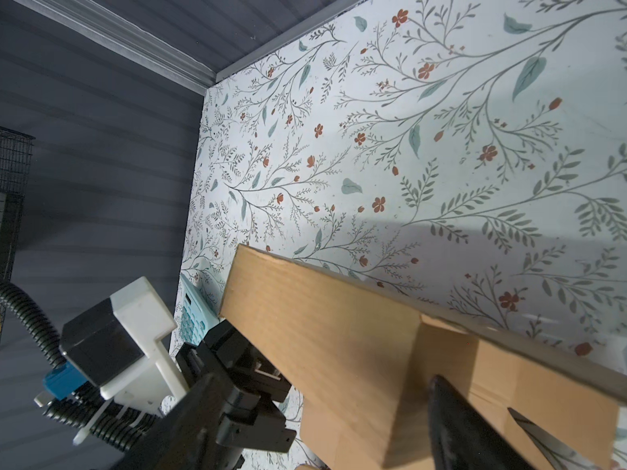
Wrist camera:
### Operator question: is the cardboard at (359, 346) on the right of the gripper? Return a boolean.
True

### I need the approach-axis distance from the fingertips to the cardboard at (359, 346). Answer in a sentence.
Counting only the direction the gripper points, the cardboard at (359, 346) is ahead of the jaw tips by 0.011m.

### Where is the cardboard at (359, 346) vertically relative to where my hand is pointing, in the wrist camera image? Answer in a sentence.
The up/down offset of the cardboard at (359, 346) from the tool axis, in the gripper's own frame, is 0.009m up.

